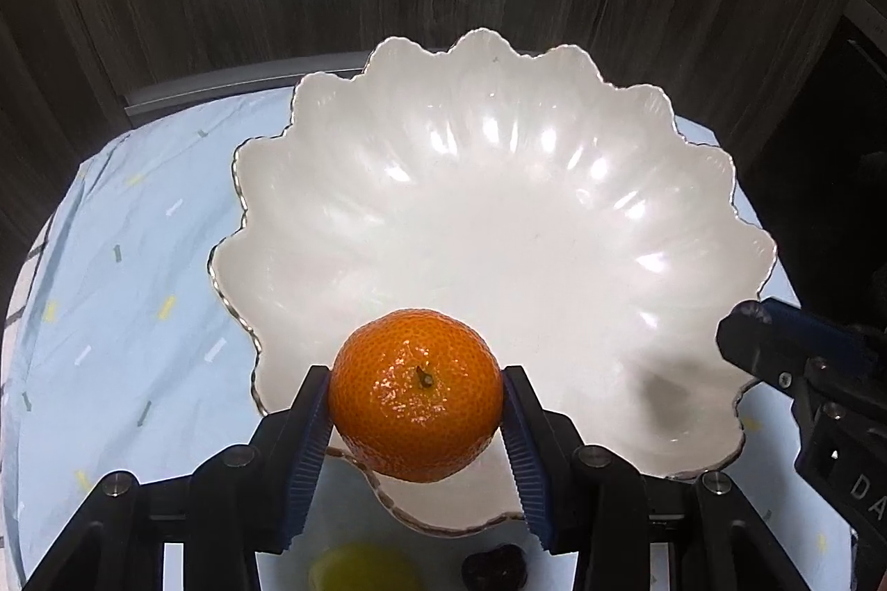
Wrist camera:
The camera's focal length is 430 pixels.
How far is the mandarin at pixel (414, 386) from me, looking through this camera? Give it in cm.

9.7

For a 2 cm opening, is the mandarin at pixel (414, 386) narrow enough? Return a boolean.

false

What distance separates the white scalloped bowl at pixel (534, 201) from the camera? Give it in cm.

26.7

